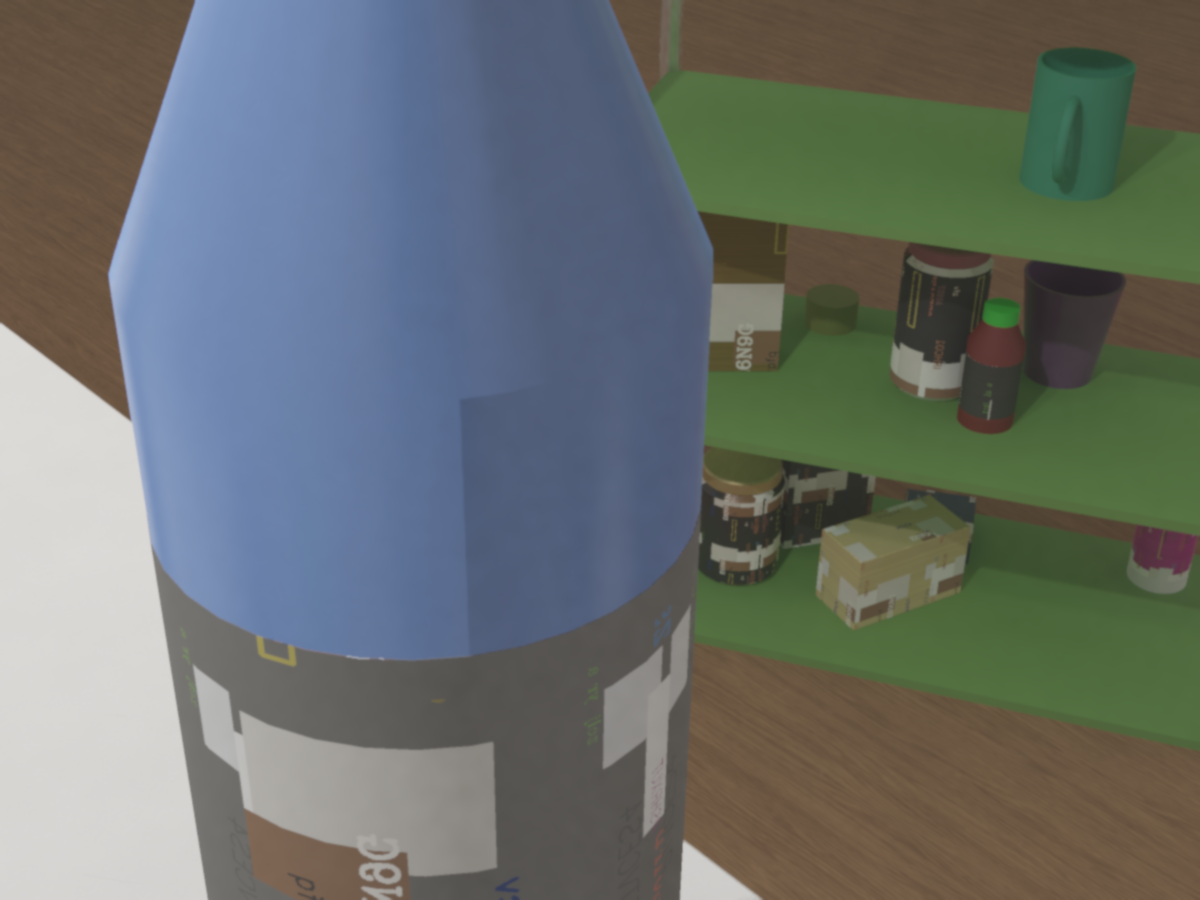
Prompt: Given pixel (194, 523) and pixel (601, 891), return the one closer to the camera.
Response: Pixel (194, 523).

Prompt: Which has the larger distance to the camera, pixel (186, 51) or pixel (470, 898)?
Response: Pixel (470, 898).

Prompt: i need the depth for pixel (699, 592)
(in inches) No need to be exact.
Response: 64 inches.

